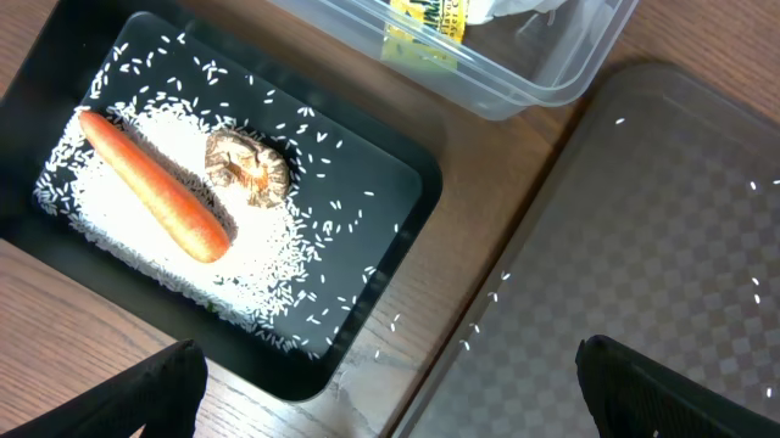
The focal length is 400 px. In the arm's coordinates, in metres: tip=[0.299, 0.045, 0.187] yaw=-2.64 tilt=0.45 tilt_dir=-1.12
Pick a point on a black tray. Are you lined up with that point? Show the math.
Black tray: pixel (85, 24)
Going straight down, the gripper lands at: (384, 264)
Offset right in the picture ≈ -0.206 m
Offset up in the picture ≈ 0.162 m
Picture right, in the arm's axes = (cos(yaw), sin(yaw)) = (cos(-2.64), sin(-2.64)) = (-0.877, -0.481)
Picture up, in the arm's axes = (-sin(yaw), cos(yaw)) = (0.481, -0.877)
Move = offset right × picture right + offset up × picture up = -0.206 × (-0.877, -0.481) + 0.162 × (0.481, -0.877) = (0.259, -0.043) m
Goal = tip + move = (0.299, 0.045) + (0.259, -0.043) = (0.558, 0.002) m
Distance to move = √(0.259² + (-0.043)²) = 0.263 m
Lined up (within 0.02 m)? 0.263 ≥ 0.02, so no
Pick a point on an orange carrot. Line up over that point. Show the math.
Orange carrot: pixel (188, 220)
Going straight down, the gripper lands at: (384, 264)
Offset right in the picture ≈ -0.131 m
Offset up in the picture ≈ 0.030 m
Picture right, in the arm's axes = (cos(yaw), sin(yaw)) = (cos(-2.64), sin(-2.64)) = (-0.877, -0.481)
Picture up, in the arm's axes = (-sin(yaw), cos(yaw)) = (0.481, -0.877)
Move = offset right × picture right + offset up × picture up = -0.131 × (-0.877, -0.481) + 0.030 × (0.481, -0.877) = (0.129, 0.037) m
Goal = tip + move = (0.299, 0.045) + (0.129, 0.037) = (0.428, 0.082) m
Distance to move = √(0.129² + 0.037²) = 0.134 m
Lined up to begin with (within 0.02 m)? 0.134 ≥ 0.02, so no
